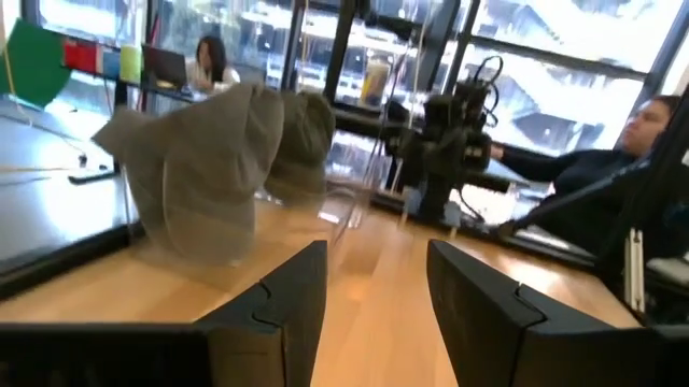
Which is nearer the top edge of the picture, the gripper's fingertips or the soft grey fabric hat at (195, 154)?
the soft grey fabric hat at (195, 154)
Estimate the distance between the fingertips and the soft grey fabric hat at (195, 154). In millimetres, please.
300 mm
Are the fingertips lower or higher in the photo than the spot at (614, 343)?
higher
